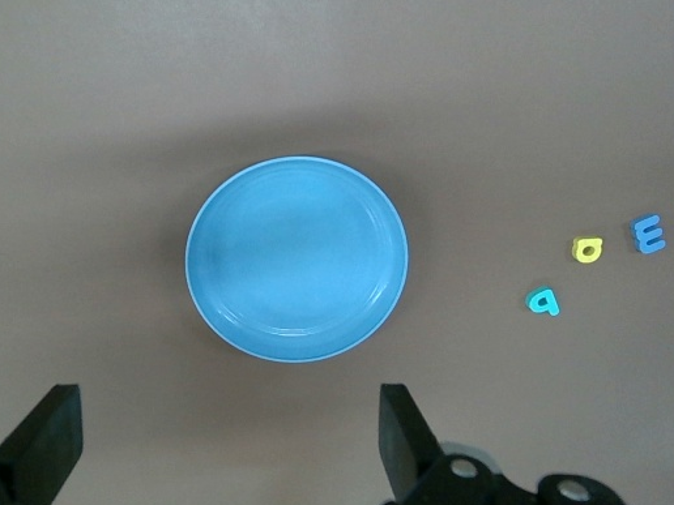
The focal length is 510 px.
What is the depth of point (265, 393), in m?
0.510
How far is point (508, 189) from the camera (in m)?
0.463
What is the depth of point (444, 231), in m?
0.471
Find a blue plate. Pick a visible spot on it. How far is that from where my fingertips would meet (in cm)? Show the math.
Where the fingertips would meet: at (232, 395), depth ≈ 16.4 cm
Blue plate: at (295, 260), depth ≈ 46.8 cm
Forward = object depth − fingertip depth = 46.8 − 16.4 = 30.4 cm
Right of the fingertips ≈ 4.0 cm
Down from the fingertips ≈ -1.0 cm
Straight-line distance = √(forward² + right² + down²) = √(30.4² + 4.0² + (-1.0)²) = 30.7 cm
